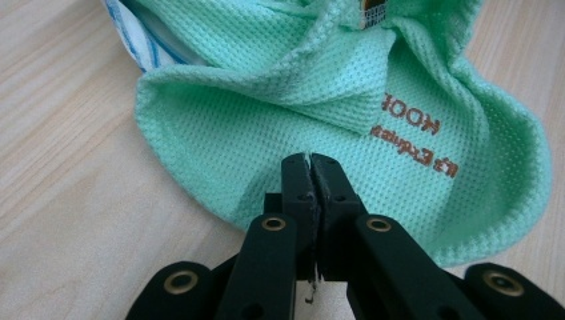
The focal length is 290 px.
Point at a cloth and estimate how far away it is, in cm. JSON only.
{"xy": [280, 100], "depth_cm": 9.3}
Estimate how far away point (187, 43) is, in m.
0.101
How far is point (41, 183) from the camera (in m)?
0.106
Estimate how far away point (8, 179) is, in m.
0.106
